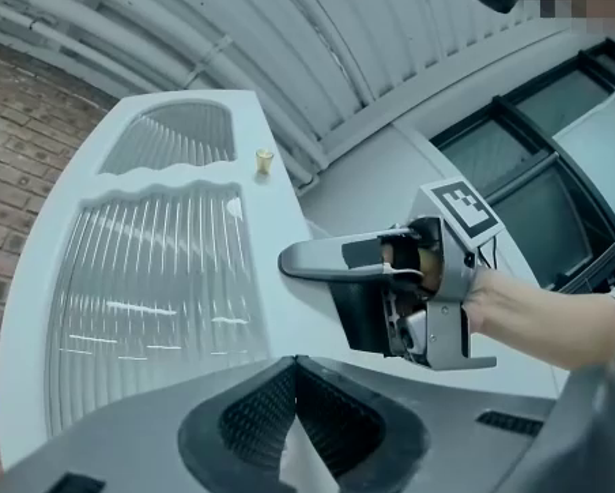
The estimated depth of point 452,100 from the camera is 4 feet.
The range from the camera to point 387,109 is 5 feet.
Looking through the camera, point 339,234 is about 5 feet away.
